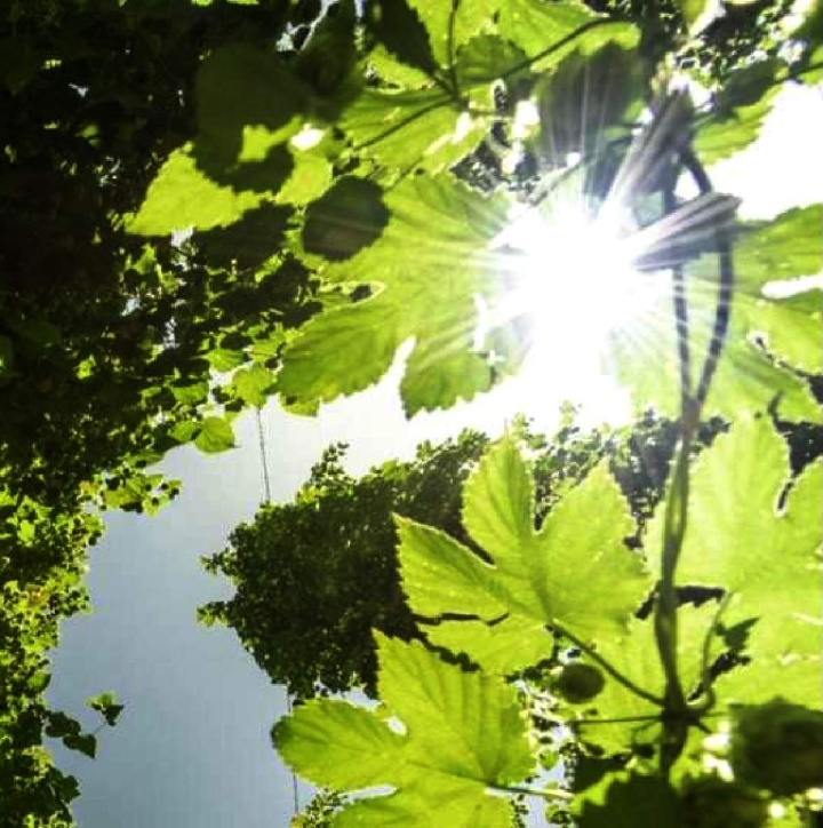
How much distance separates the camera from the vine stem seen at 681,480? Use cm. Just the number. 47.5
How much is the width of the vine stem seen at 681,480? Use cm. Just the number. 0.5
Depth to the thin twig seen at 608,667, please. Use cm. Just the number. 53.5
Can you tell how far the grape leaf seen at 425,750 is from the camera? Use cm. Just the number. 56.3
